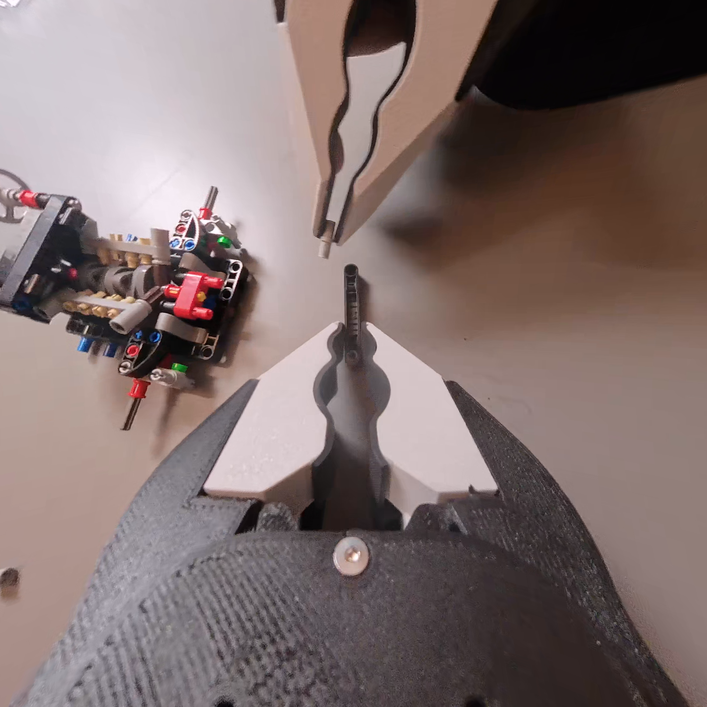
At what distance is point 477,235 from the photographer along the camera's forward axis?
16.5 cm

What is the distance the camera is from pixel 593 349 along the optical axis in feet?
0.477

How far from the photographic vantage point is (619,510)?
0.418 feet

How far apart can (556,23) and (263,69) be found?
18.4cm

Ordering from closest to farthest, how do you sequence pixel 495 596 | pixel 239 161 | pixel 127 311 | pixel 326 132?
1. pixel 495 596
2. pixel 326 132
3. pixel 127 311
4. pixel 239 161

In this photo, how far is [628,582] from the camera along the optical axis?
0.121 metres

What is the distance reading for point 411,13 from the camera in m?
0.095

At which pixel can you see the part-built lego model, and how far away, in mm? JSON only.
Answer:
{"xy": [134, 298], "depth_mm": 136}

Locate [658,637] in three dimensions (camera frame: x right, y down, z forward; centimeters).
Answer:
(11.9, 11.1, 11.6)

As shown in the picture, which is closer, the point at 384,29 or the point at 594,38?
the point at 384,29

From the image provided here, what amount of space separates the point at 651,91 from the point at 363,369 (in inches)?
9.62

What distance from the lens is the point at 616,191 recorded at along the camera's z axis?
16.5 centimetres

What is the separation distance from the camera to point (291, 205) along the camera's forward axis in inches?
7.05

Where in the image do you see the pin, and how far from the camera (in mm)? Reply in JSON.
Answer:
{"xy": [324, 248], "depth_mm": 134}

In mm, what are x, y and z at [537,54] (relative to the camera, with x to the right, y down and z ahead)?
(107, -173, 172)

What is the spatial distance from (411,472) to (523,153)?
20.2 cm

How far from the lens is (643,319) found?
0.147 metres

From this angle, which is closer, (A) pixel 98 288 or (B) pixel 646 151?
(A) pixel 98 288

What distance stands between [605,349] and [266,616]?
0.572ft

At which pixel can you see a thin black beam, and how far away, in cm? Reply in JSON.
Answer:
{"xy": [351, 294], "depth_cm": 15.8}
